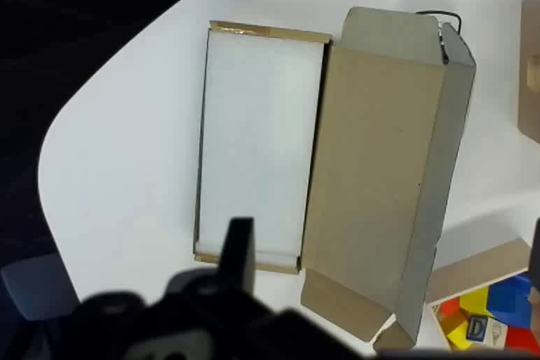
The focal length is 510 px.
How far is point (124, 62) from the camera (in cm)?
56.5
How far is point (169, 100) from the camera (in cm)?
57.5
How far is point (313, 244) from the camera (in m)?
0.570
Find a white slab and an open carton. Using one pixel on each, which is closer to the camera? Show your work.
White slab: at (263, 141), depth ≈ 54.1 cm
Open carton: at (372, 163), depth ≈ 48.7 cm
Comparison: 48.7 < 54.1
Closer to the camera: open carton
